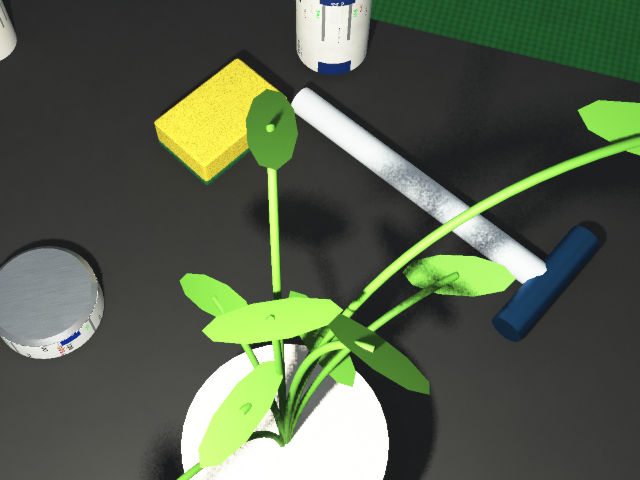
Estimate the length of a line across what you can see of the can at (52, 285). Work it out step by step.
Actual size ≈ 8.7 cm
Opposite edges: (52, 246), (52, 357)
Size in the image = 357 - 246 = 111 px
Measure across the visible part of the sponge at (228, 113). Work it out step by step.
Actual size ≈ 10.3 cm
Opposite edges: (176, 157), (267, 82)
Size in the image = √((267 - 176)² + (157 - 82)²) = 118 px
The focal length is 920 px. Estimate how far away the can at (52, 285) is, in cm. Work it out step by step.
Depth = focal length · actual size / size in the image = 920 · 8.7 / 111 = 72.1 cm
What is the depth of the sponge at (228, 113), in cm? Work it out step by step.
Depth = focal length · actual size / size in the image = 920 · 10.3 / 118 = 80.3 cm
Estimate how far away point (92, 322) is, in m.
0.715
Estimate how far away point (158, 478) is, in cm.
67.9
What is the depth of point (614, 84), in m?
0.854
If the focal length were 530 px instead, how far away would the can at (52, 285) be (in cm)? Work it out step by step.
Depth = focal length · actual size / size in the image = 530 · 8.7 / 111 = 41.5 cm
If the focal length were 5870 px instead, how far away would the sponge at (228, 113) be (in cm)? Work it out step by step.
Depth = focal length · actual size / size in the image = 5870 · 10.3 / 118 = 512.4 cm
